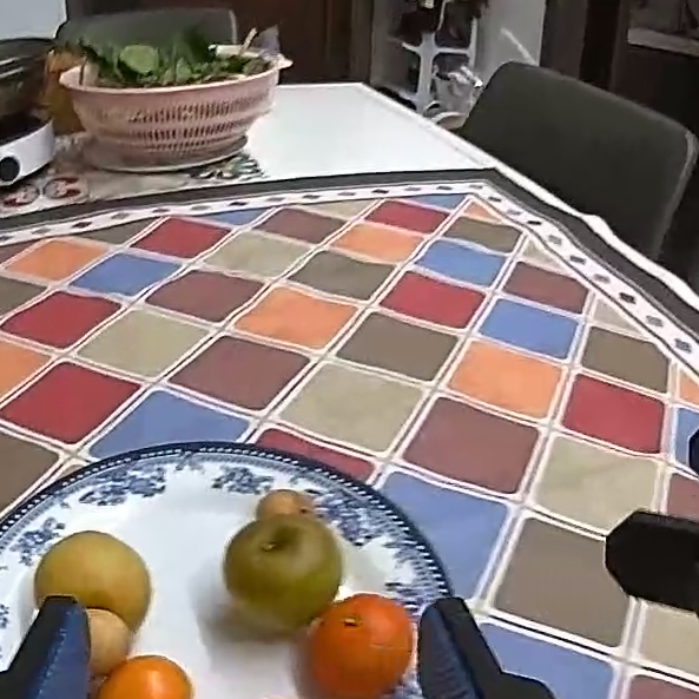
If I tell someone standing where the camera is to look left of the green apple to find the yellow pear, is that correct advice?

Yes

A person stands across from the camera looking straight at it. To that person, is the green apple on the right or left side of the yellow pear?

Left

